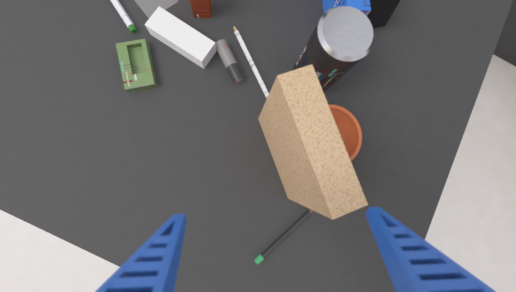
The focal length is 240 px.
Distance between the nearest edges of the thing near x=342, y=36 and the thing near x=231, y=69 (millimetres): 76
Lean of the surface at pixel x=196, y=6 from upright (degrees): 0
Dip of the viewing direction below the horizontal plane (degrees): 81
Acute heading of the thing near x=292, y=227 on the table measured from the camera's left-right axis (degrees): 40
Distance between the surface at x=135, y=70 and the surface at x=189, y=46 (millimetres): 88
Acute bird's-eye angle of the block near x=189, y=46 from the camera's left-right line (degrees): 32
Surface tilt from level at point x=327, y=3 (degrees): 90
